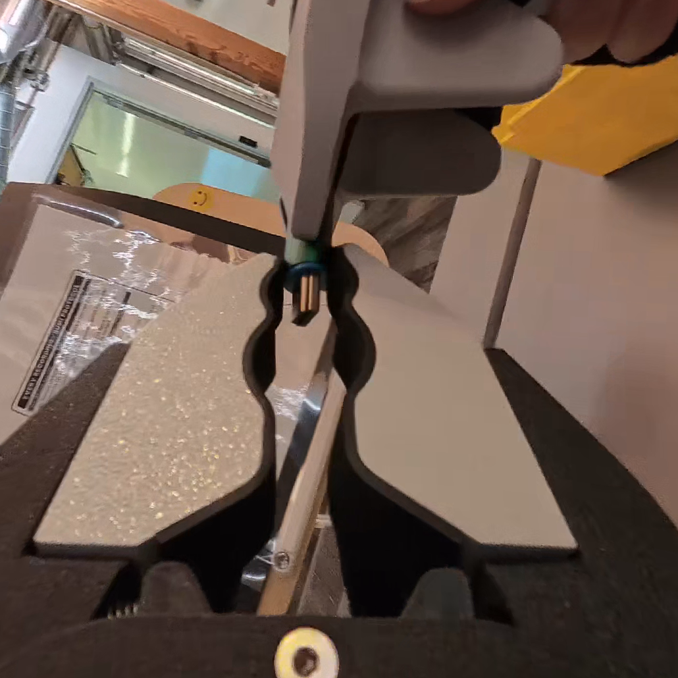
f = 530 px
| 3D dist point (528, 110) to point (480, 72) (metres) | 0.273 |
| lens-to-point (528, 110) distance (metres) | 0.349 |
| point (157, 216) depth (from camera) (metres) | 0.462 |
